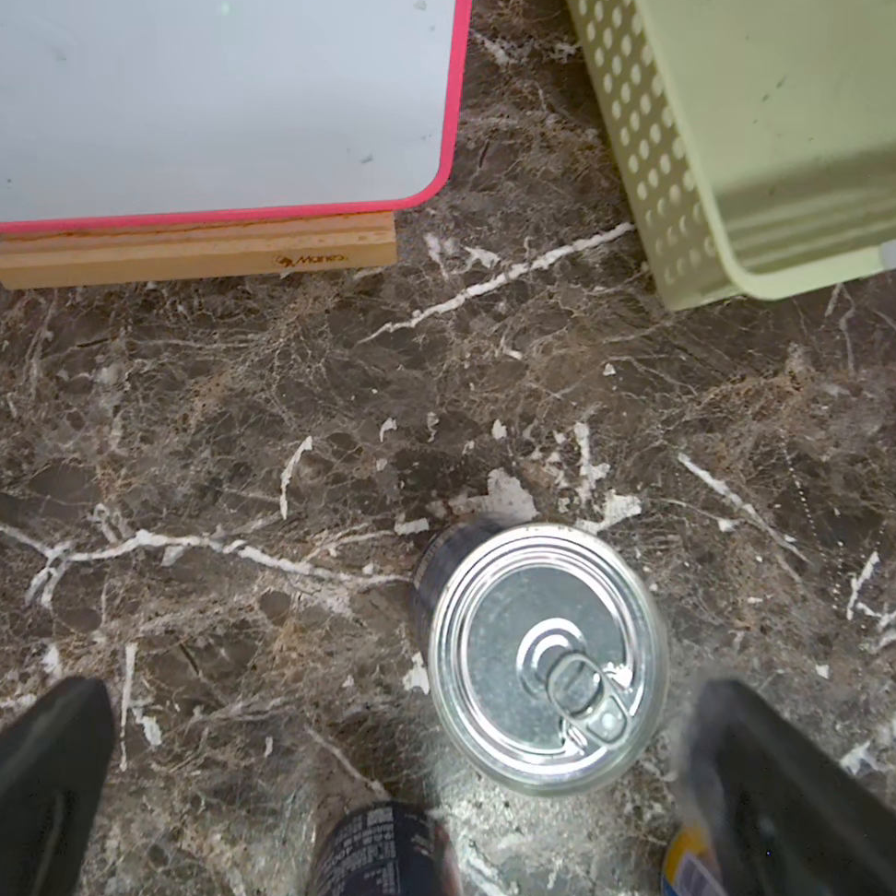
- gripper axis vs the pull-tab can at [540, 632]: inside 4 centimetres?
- No
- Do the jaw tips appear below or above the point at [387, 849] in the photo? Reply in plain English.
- In the photo, the jaw tips are above the point at [387, 849].
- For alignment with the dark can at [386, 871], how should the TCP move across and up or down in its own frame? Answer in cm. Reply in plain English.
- It's 0.5 centimetres left and 19.8 centimetres down in the gripper's frame.
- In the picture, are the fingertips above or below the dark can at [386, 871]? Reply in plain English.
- In the picture, the fingertips are above the dark can at [386, 871].
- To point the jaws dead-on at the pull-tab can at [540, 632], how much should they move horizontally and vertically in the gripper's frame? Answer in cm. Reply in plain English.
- Shift 5.1 centimetres right and 9.5 centimetres down.
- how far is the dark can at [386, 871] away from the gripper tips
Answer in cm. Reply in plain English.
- 21.1 centimetres, roughly.
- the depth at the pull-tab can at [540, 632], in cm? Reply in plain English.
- The depth is 22.4 centimetres.
